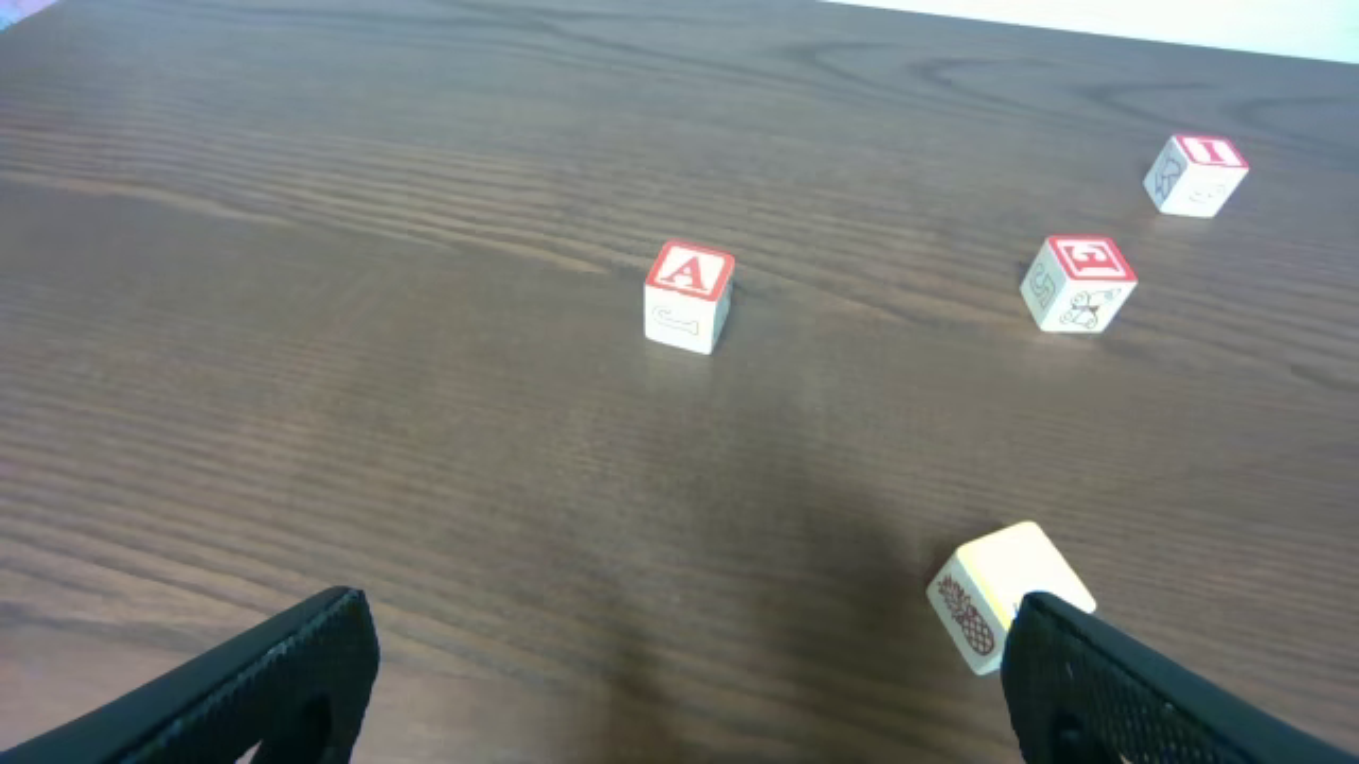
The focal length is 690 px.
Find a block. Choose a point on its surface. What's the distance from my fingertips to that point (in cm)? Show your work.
Where the fingertips would meet: at (676, 627), depth ≈ 9.5 cm
Block: at (1003, 565), depth ≈ 19.9 cm
Ahead = object depth − fingertip depth = 19.9 − 9.5 = 10.4 cm
Right of the fingertips ≈ 9.3 cm
Down from the fingertips ≈ 1.9 cm
Straight-line distance = √(ahead² + right² + down²) = √(10.4² + 9.3² + 1.9²) = 14.1 cm
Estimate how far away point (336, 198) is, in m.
0.35
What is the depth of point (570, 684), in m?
0.20
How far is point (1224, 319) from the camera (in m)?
0.32
